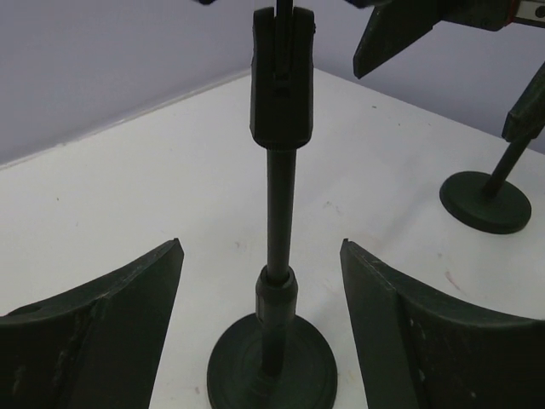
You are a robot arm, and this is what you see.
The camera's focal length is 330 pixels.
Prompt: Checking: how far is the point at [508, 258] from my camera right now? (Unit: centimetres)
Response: 38

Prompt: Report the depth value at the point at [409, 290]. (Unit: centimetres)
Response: 9

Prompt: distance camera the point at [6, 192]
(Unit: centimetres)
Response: 44

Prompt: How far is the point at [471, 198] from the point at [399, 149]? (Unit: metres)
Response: 0.14

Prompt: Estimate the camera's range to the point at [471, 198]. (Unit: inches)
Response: 17

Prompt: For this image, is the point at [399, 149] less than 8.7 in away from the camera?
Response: No.

